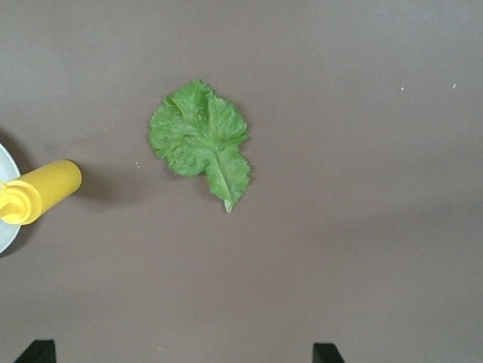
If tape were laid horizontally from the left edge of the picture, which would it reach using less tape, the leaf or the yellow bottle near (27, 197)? the yellow bottle
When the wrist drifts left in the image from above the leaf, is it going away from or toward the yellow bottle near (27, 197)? toward
